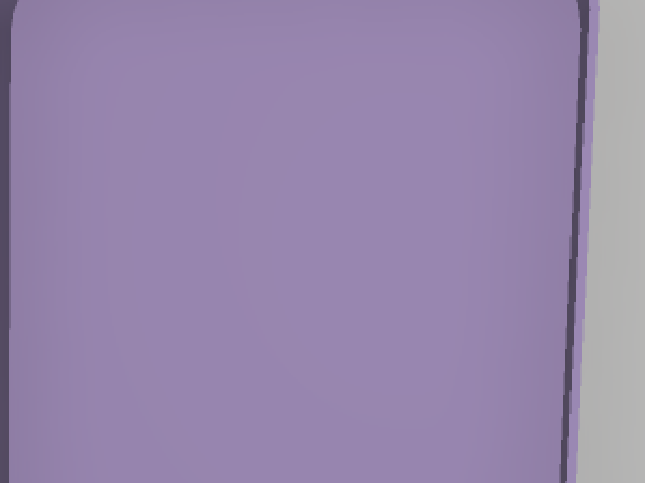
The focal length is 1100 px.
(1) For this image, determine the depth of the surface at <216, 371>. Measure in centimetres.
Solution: Approximately 43.5 cm.
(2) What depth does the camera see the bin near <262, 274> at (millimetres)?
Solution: It's 429 mm away.
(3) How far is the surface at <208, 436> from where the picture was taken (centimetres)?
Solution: Close to 43.8 cm.
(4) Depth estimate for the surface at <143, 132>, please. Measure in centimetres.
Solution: About 43.4 cm.
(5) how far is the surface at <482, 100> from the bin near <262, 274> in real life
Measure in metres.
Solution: About 0.106 m.
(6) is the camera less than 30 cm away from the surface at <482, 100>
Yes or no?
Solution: No
